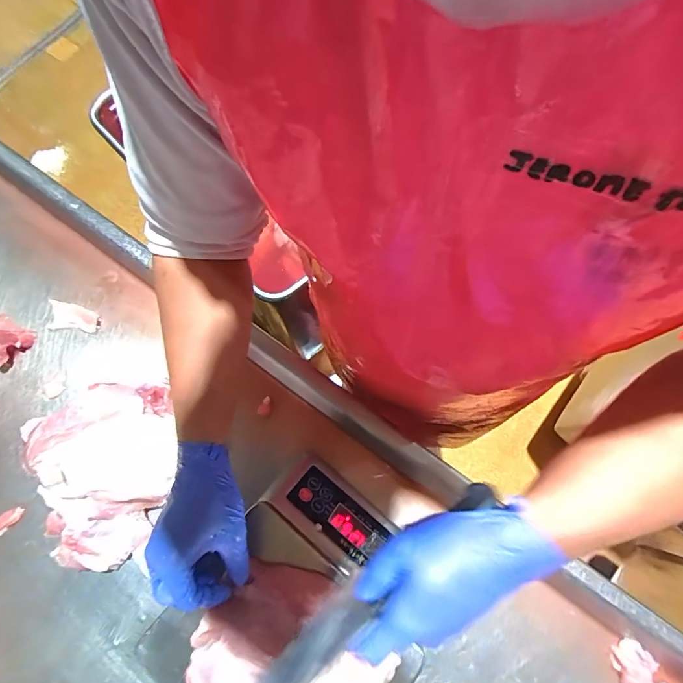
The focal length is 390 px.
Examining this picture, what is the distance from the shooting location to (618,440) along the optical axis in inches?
10.37

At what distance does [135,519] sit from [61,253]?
0.476 m

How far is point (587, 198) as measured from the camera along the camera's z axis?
151mm

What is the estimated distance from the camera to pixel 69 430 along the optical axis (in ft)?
1.492

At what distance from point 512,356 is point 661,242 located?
119 mm

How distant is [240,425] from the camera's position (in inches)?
22.84

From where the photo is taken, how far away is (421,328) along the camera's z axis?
0.258 m

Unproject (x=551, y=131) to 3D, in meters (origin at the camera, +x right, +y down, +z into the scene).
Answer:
(0.072, -0.072, 0.140)

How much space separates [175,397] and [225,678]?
0.788 feet

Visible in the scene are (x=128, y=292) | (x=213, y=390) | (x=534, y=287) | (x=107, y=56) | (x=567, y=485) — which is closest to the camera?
(x=534, y=287)

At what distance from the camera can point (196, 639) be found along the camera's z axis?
13.47 inches

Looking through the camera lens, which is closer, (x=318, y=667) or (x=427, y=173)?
(x=427, y=173)

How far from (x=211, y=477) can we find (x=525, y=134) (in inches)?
12.91

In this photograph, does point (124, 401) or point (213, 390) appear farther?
point (124, 401)

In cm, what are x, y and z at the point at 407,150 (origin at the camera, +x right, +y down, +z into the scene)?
(2.7, -7.8, 16.4)

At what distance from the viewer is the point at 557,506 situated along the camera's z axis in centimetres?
25.3

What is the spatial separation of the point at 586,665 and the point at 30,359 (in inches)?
32.68

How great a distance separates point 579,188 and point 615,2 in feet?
0.175

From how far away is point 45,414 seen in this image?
52.0cm

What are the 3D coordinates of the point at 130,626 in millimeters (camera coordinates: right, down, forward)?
(-261, 352, 455)

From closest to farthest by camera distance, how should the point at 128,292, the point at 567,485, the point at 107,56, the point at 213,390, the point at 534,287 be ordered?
the point at 534,287 < the point at 107,56 < the point at 567,485 < the point at 213,390 < the point at 128,292

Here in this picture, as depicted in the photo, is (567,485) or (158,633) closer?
(567,485)

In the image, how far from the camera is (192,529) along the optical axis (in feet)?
1.048
